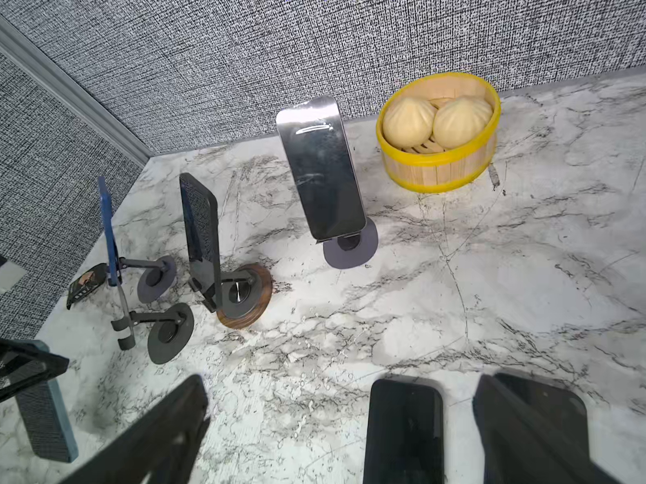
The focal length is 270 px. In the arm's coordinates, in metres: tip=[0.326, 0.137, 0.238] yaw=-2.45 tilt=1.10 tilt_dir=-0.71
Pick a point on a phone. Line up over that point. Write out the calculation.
Phone: at (310, 129)
Going straight down, the gripper lands at: (417, 426)
Gap right in the image: about -0.061 m
Gap up in the image: about 0.252 m
Image right, in the arm's axes = (cos(yaw), sin(yaw)) = (cos(-2.45), sin(-2.45)) = (-0.770, -0.638)
Image up, in the arm's axes = (-sin(yaw), cos(yaw)) = (0.638, -0.770)
Move = gap right * image right + gap up * image up = -0.061 * (-0.770, -0.638) + 0.252 * (0.638, -0.770) = (0.208, -0.155) m
Goal = tip + move = (0.326, 0.137) + (0.208, -0.155) = (0.534, -0.018) m
Distance to move = sqrt(0.208^2 + (-0.155)^2) = 0.259 m
Lined up to begin with (within 0.02 m)? 0.259 >= 0.02, so no
